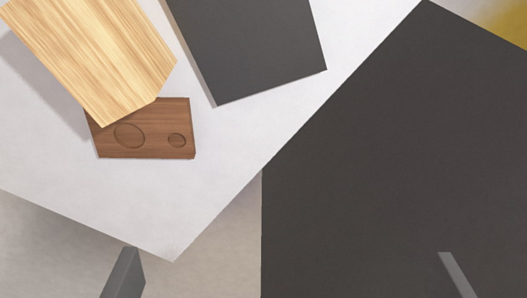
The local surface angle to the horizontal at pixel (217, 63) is 0 deg.
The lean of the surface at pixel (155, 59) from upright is 0 deg.
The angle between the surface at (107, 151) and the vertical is 90 deg.
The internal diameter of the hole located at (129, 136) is 5 cm.
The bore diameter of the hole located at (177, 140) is 3 cm.
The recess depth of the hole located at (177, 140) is 1 cm.
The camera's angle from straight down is 35 deg.
